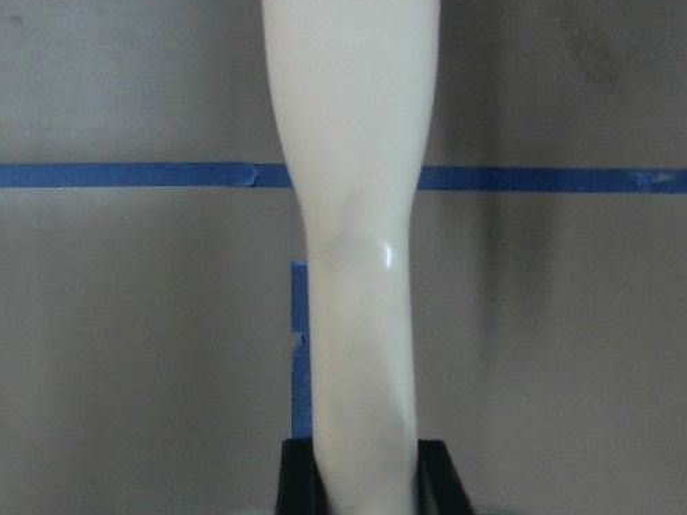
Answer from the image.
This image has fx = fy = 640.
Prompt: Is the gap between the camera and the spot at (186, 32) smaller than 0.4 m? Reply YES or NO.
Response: YES.

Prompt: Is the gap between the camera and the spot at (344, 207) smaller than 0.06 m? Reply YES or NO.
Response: NO.

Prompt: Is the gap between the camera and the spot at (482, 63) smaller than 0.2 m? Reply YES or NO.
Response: NO.

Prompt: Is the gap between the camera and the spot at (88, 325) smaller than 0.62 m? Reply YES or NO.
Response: YES.

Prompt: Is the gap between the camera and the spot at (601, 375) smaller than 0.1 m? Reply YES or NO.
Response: NO.

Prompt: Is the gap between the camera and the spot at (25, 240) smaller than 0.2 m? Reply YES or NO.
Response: NO.

